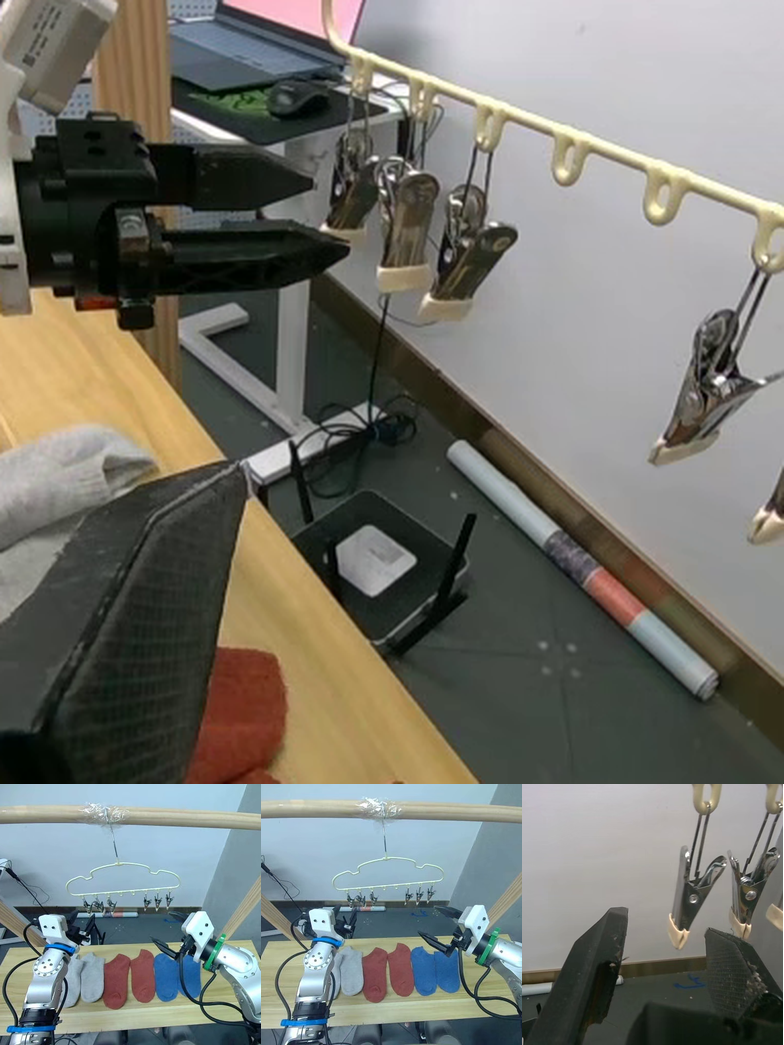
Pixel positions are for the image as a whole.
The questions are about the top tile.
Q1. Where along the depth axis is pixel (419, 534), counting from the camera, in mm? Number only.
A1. 1217

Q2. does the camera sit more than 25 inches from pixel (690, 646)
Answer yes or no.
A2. yes

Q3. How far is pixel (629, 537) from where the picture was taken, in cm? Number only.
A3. 125.2

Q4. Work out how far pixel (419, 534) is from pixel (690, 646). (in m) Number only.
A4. 0.427

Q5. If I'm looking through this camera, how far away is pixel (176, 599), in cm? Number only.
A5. 8.2

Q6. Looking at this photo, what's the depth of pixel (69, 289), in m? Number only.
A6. 0.295

